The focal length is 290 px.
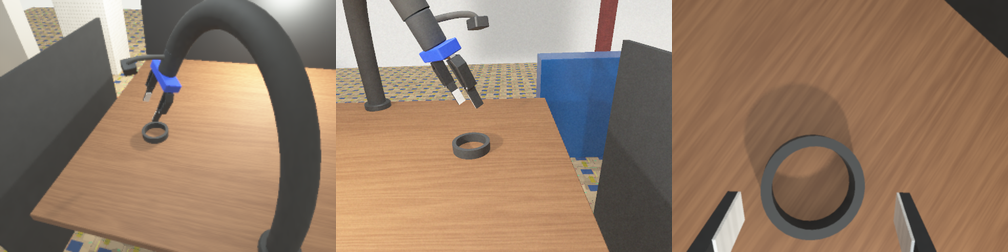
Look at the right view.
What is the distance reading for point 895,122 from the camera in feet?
0.980

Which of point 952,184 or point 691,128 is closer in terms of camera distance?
point 691,128

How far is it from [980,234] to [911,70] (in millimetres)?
201

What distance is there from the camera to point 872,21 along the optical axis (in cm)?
29.1

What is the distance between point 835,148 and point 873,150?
51 mm

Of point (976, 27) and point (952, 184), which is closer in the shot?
point (952, 184)

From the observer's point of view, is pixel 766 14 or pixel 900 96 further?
pixel 900 96

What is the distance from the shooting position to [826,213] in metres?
0.286

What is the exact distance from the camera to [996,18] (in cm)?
65.8

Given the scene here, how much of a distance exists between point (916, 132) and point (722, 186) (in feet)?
0.657

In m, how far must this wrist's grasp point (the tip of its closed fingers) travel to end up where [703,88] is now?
0.167

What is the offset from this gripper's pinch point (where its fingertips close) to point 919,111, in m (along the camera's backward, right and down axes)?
(-0.140, 0.097, -0.061)

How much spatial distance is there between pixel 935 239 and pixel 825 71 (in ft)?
0.708

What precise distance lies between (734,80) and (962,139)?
0.246 metres

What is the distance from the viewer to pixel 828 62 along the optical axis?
28.3cm

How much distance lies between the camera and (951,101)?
1.023 feet

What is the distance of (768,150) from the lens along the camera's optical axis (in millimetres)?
272

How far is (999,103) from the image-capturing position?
32.5cm

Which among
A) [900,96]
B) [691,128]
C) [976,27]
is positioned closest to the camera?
[691,128]

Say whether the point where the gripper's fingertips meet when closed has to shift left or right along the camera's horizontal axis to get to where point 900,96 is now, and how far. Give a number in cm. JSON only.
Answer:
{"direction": "right", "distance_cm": 7.6}

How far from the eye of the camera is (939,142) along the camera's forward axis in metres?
0.310

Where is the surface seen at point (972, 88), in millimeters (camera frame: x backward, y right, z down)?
(-317, 147, -42)

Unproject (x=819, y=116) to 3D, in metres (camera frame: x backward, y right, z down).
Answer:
(-0.282, -0.020, -0.010)

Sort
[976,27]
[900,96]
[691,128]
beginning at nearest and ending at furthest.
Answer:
[691,128] → [900,96] → [976,27]

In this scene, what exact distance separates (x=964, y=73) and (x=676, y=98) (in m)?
0.291

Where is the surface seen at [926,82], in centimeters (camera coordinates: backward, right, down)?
(-30.5, 9.2, -4.7)
